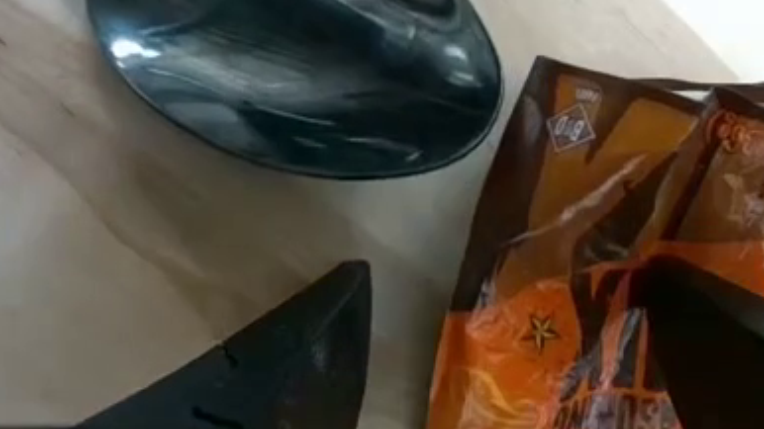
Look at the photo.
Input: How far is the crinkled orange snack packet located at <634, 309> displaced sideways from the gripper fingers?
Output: 1.7 centimeters right
